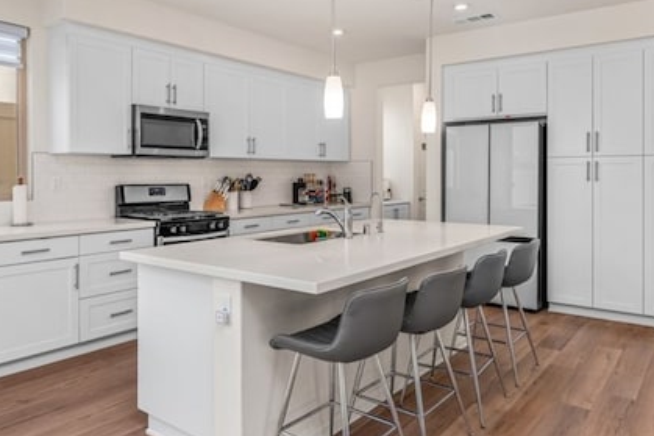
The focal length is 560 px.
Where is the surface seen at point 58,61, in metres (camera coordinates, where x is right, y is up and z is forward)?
(-1.94, 1.13, 3.93)

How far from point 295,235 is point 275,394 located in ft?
3.93

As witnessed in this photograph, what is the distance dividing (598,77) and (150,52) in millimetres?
3673

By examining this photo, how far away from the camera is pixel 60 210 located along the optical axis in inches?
164

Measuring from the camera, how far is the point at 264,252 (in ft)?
8.46

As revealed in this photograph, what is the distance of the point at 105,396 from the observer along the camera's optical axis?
10.1 feet

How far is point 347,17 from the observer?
188 inches

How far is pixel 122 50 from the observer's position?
4.16 m

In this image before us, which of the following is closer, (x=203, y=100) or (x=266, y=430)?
(x=266, y=430)

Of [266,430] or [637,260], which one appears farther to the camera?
[637,260]

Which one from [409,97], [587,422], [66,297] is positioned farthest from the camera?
[409,97]

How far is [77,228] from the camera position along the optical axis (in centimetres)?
362

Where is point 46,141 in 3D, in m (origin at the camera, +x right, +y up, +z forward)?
(-2.08, 0.57, 4.05)

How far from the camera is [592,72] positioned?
465cm

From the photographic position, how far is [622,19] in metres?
4.47

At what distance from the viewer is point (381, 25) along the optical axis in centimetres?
502

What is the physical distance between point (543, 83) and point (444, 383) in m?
2.91

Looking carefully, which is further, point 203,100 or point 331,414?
point 203,100

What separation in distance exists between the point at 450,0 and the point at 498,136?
133cm

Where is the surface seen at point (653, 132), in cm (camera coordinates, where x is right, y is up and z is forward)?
(256, 68, 441)

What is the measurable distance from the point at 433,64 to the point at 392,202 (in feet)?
6.19

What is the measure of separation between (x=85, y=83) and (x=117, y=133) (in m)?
0.43

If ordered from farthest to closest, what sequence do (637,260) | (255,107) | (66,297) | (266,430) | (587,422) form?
(255,107) > (637,260) > (66,297) > (587,422) > (266,430)
